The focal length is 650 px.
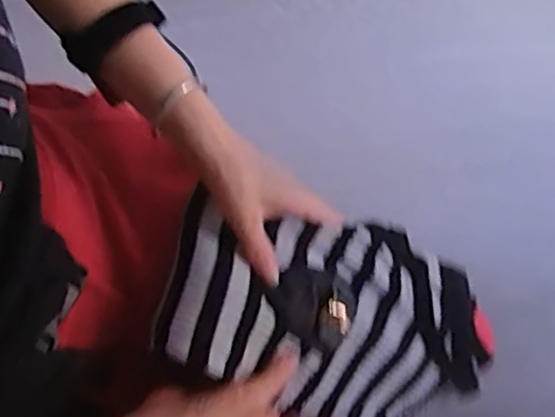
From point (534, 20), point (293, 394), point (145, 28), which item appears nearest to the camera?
point (145, 28)

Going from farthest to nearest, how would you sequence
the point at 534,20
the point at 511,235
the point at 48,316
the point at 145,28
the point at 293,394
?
the point at 534,20 > the point at 511,235 > the point at 293,394 > the point at 145,28 > the point at 48,316

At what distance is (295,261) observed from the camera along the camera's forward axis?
512 millimetres

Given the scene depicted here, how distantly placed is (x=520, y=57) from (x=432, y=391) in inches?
36.16

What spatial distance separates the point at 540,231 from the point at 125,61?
0.945 m

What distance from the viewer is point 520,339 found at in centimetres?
110.4

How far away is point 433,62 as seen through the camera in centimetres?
128.5

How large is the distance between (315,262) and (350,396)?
118 millimetres

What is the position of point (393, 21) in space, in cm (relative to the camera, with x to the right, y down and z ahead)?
(23.0, -37.1, 129.5)

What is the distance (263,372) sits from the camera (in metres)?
0.479

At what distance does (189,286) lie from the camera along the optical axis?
1.539 ft

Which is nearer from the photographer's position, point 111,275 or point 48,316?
point 48,316

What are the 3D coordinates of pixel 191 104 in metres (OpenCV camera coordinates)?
(-0.060, -0.073, 0.449)

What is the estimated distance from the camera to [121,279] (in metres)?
0.486

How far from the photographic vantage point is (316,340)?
49.9 cm

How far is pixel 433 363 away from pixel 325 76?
32.33 inches

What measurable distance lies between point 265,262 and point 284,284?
0.025m

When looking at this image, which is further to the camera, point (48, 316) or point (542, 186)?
point (542, 186)

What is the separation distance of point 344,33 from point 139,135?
0.821 meters

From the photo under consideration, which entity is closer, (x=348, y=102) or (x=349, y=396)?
(x=349, y=396)

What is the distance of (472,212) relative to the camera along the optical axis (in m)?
1.203

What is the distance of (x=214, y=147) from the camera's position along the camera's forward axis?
1.498 ft

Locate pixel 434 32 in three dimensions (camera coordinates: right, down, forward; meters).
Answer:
(0.312, -0.350, 1.299)
